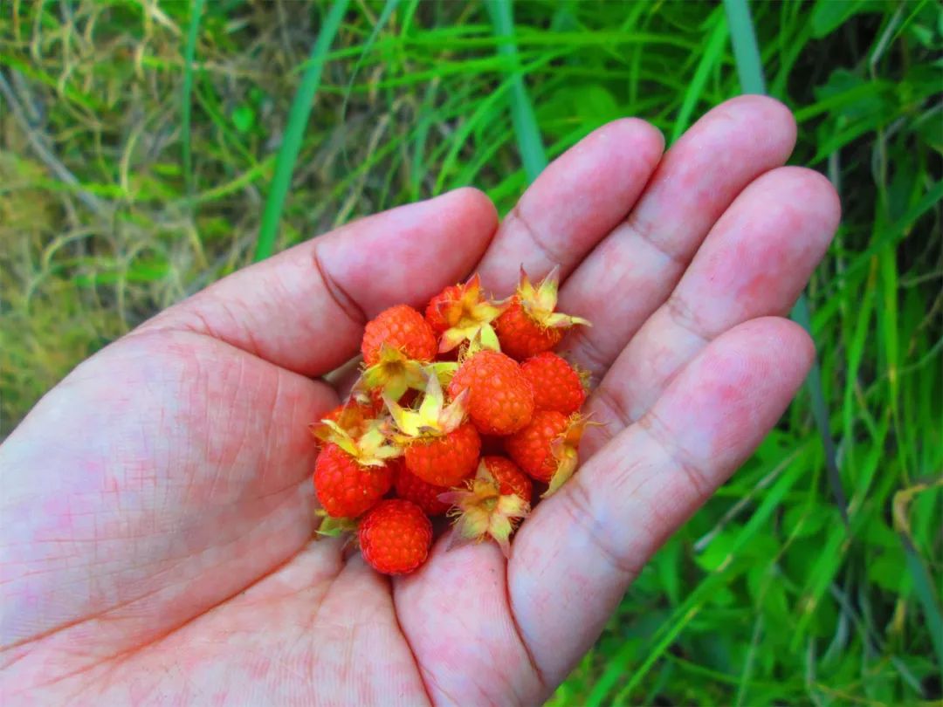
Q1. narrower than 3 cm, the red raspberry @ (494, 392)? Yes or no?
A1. yes

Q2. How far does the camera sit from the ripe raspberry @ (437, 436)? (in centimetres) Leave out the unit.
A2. 17

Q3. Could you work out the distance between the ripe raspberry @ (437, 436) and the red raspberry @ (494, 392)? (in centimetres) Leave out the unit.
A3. 1

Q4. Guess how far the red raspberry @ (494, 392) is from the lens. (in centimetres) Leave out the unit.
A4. 17

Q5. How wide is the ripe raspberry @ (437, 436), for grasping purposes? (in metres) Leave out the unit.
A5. 0.01

